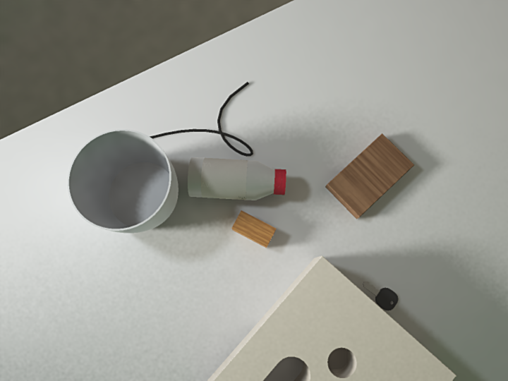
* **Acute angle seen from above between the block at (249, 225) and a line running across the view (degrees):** 28°
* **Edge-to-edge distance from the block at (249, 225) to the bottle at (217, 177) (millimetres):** 13 millimetres
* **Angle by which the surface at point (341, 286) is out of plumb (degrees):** 90°
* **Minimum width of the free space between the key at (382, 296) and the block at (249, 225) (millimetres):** 118 millimetres
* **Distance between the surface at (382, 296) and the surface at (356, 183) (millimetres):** 133 millimetres
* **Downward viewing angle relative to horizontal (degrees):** 79°
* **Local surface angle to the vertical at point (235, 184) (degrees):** 63°
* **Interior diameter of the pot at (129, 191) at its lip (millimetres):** 102 millimetres
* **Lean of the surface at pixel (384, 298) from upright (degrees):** 90°
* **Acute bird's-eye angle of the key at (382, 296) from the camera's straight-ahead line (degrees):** 50°
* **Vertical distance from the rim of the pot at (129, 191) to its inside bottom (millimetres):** 89 millimetres
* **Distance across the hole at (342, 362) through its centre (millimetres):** 28 millimetres
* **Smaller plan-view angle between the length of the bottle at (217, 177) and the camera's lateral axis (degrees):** 3°
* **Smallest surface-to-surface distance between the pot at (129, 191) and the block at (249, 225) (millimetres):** 70 millimetres
